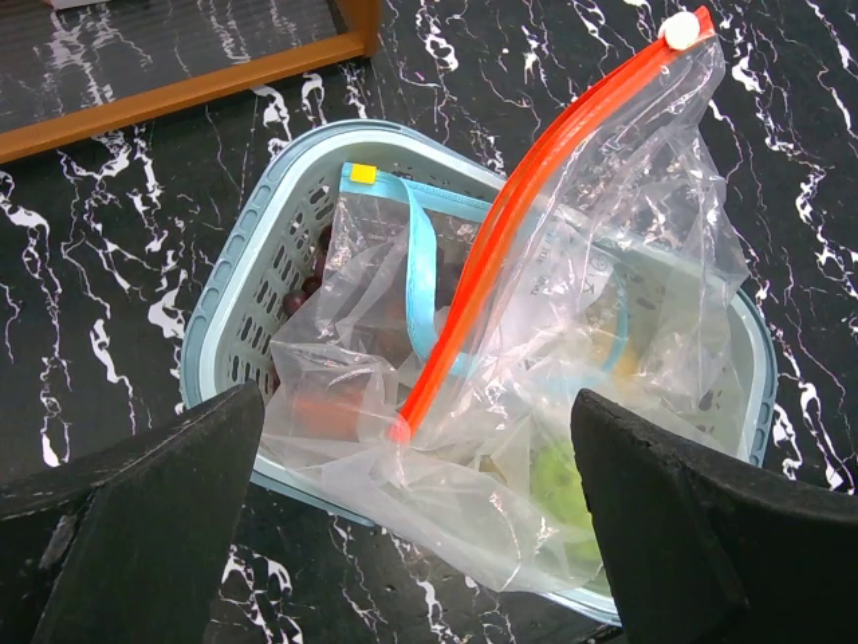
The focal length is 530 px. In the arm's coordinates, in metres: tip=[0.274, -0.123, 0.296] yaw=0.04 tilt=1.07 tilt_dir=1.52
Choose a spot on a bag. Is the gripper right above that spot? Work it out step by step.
Bag: at (418, 412)
Spot straight below the gripper: (380, 409)
Error right in the image ≈ 0.020 m
Error up in the image ≈ -0.002 m
Image right, in the arm's axes = (cos(yaw), sin(yaw)) = (cos(0.04), sin(0.04)) = (0.999, 0.040)
Image up, in the arm's axes = (-sin(yaw), cos(yaw)) = (-0.040, 0.999)
Move = error right · image right + error up · image up = 0.020 · (0.999, 0.040) + (-0.002) · (-0.040, 0.999) = (0.020, -0.001) m
New position = tip + move = (0.274, -0.123) + (0.020, -0.001) = (0.294, -0.124) m
Length of the move = √(0.020² + (-0.001)²) = 0.02002 m
Lined up (within 0.02 m)? 0.02002 ≥ 0.02, so no
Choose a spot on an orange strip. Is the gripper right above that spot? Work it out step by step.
Orange strip: at (577, 124)
Spot straight below the gripper: (380, 409)
Error right in the image ≈ 0.080 m
Error up in the image ≈ 0.123 m
Image right, in the arm's axes = (cos(yaw), sin(yaw)) = (cos(0.04), sin(0.04)) = (0.999, 0.040)
Image up, in the arm's axes = (-sin(yaw), cos(yaw)) = (-0.040, 0.999)
Move = error right · image right + error up · image up = 0.080 · (0.999, 0.040) + 0.123 · (-0.040, 0.999) = (0.075, 0.126) m
New position = tip + move = (0.274, -0.123) + (0.075, 0.126) = (0.349, 0.003) m
Length of the move = √(0.075² + 0.126²) = 0.147 m
Lined up (within 0.02 m)? 0.147 ≥ 0.02, so no
